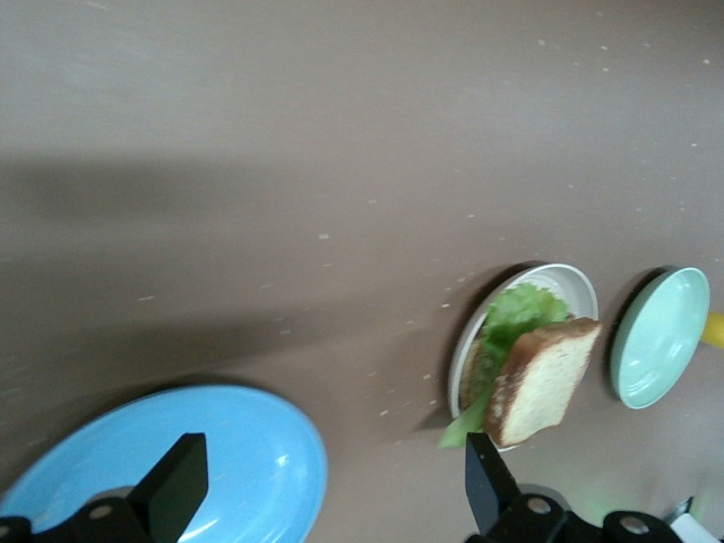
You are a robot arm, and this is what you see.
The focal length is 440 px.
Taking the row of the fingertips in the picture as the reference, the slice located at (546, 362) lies above it.
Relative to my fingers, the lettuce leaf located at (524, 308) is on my right.
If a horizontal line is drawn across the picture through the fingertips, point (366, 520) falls below it.
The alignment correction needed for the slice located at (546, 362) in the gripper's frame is 6.0 inches right and 0.9 inches down.
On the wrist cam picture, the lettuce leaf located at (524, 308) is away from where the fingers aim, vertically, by 0.6 inches up.
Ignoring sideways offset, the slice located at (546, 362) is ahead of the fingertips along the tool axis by 7.1 inches.
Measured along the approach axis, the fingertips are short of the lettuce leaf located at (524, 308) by 8.6 inches.
